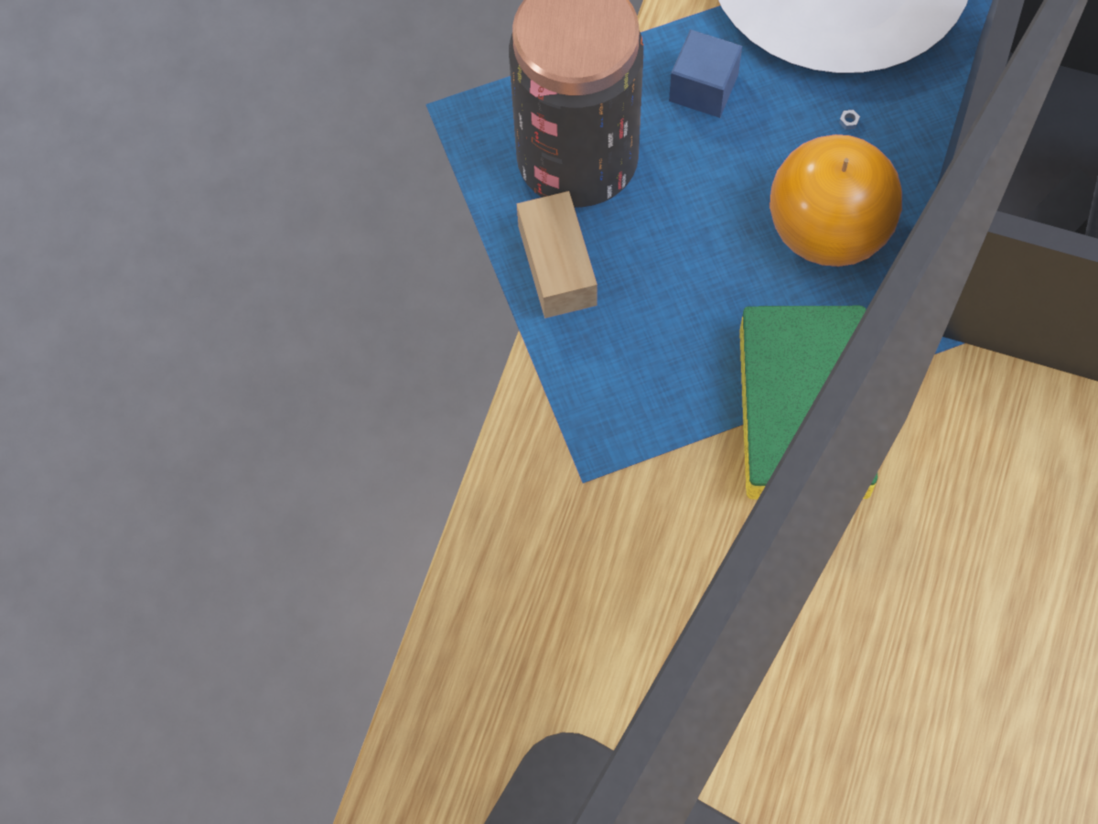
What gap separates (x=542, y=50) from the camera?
889 mm

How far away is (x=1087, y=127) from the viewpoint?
101.0cm

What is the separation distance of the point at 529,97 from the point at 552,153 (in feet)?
0.149

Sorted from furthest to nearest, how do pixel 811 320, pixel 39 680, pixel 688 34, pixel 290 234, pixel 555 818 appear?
pixel 290 234
pixel 39 680
pixel 688 34
pixel 811 320
pixel 555 818

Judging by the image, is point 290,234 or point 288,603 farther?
point 290,234

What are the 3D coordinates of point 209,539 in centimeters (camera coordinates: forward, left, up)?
(181.7, 34.7, -13.1)

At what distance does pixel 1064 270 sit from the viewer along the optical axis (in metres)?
0.864

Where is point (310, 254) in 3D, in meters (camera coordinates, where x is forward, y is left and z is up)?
(1.941, 0.261, 0.173)

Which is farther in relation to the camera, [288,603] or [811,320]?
[288,603]

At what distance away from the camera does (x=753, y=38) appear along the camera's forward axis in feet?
3.359

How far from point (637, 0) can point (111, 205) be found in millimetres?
644

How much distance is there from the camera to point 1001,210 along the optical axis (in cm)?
99.1

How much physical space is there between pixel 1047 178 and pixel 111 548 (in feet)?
3.700

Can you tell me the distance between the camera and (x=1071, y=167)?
1.001 meters

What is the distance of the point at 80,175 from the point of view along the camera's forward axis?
6.513ft

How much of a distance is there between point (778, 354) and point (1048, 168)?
0.205 meters

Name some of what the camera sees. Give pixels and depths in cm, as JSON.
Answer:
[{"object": "nut", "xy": [851, 115], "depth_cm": 101.7}, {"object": "block", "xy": [556, 254], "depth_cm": 96.1}]

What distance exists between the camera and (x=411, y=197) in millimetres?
1965
